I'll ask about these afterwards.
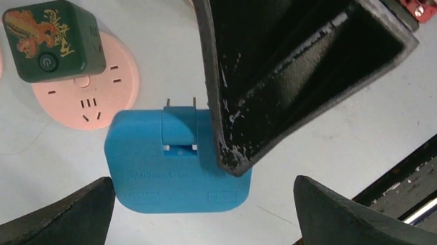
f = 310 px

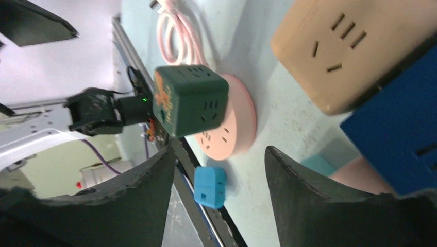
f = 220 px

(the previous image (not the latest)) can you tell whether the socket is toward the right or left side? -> left
